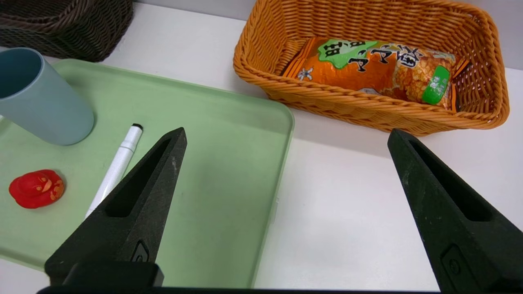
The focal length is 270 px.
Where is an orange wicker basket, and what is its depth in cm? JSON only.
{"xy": [436, 25], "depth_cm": 35.8}
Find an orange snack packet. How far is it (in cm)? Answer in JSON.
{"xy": [400, 72], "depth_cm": 29.9}
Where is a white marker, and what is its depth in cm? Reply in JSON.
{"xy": [126, 150], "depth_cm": 32.5}
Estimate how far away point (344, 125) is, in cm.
35.9
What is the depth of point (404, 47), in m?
0.298
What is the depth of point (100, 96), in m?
0.382
